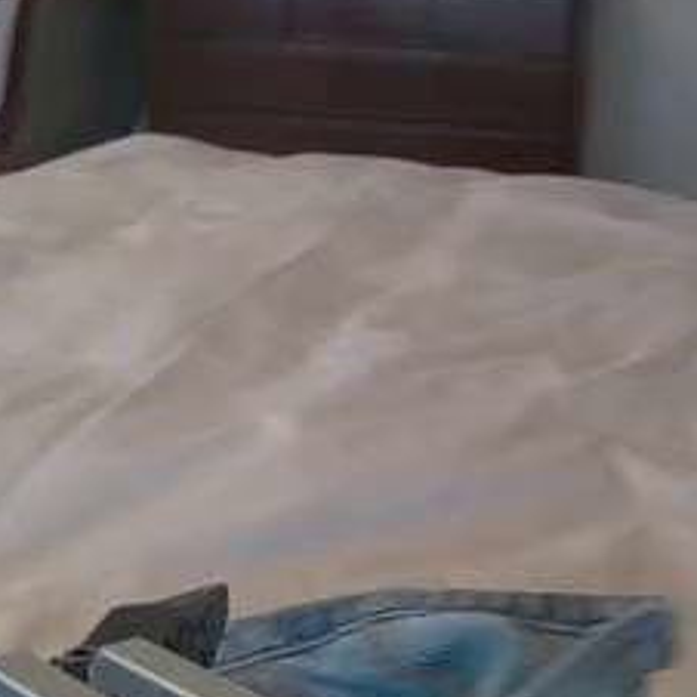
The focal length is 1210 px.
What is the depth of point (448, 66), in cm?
301.5
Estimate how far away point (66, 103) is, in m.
3.138
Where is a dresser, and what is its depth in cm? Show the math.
Pixel: (285, 47)
Opposite edges: (142, 46), (585, 66)
Size in pixels = √((585 − 142)² + (66 − 46)²) = 443 px
True size ≈ 114.4 cm
Distance from the camera = focal length × true size / size in pixels = 1210 × 114.4 / 443 = 312.5 cm
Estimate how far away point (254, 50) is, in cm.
308.3
